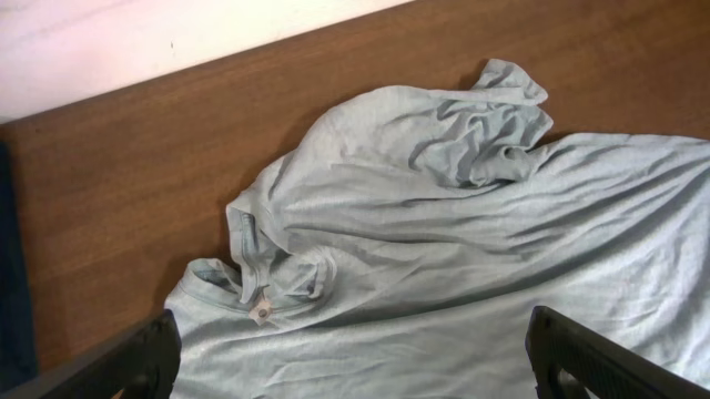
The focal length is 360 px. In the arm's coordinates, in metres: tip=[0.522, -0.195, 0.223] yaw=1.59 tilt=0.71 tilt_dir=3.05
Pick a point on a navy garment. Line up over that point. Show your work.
Navy garment: pixel (18, 358)
Where the gripper would land: (330, 301)
Gap right in the picture: about -0.234 m
Gap up in the picture: about -0.044 m
Picture right, in the arm's axes = (cos(yaw), sin(yaw)) = (cos(1.59), sin(1.59)) = (-0.019, 1.000)
Picture up, in the arm's axes = (-sin(yaw), cos(yaw)) = (-1.000, -0.019)
Move = gap right * picture right + gap up * picture up = -0.234 * (-0.019, 1.000) + (-0.044) * (-1.000, -0.019) = (0.048, -0.233) m
Goal = tip + move = (0.522, -0.195) + (0.048, -0.233) = (0.570, -0.428) m
Length of the move = sqrt(0.048^2 + (-0.233)^2) = 0.238 m
Lined up already (within 0.02 m)? 0.238 >= 0.02, so no
